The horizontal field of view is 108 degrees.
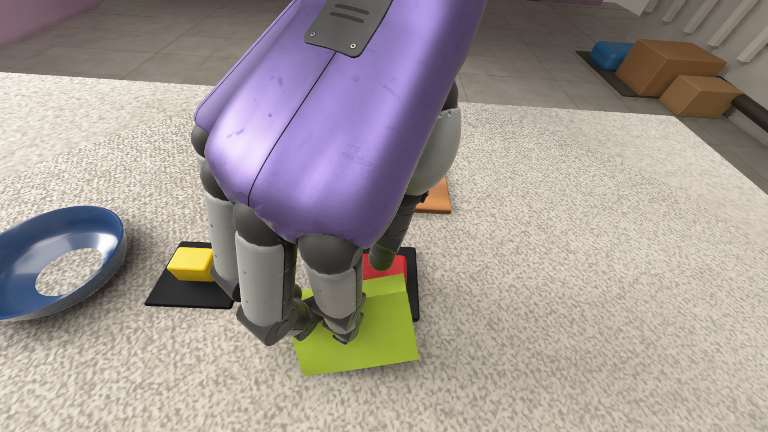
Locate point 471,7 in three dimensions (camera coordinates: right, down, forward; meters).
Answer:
(0.043, -0.102, 0.137)

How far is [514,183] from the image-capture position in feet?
1.631

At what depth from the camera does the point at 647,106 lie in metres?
2.364

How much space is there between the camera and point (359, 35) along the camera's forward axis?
0.128 meters

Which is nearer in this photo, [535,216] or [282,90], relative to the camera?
[282,90]

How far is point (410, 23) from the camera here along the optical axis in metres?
0.127

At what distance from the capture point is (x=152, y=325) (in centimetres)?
31.2

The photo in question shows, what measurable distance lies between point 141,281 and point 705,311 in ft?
2.330

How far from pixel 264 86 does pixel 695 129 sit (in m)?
3.244

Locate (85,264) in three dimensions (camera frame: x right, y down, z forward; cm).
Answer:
(-37.6, 6.1, 35.4)

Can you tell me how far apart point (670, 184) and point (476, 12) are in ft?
2.015

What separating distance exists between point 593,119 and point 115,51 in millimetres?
3593

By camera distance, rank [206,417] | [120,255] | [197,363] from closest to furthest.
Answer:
[206,417] → [197,363] → [120,255]

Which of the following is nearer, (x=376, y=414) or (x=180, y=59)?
(x=376, y=414)

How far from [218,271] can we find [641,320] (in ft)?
1.529

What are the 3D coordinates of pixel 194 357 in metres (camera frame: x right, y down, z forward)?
(-0.198, 0.148, 0.294)

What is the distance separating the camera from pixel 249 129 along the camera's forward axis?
5.15 inches

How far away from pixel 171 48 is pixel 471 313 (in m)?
3.455

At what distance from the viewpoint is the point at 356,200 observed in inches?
4.58

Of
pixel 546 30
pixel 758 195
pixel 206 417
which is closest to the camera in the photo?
pixel 206 417

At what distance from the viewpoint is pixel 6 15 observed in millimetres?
2414

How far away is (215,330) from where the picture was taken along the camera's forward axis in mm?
312

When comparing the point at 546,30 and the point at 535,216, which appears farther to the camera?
the point at 546,30
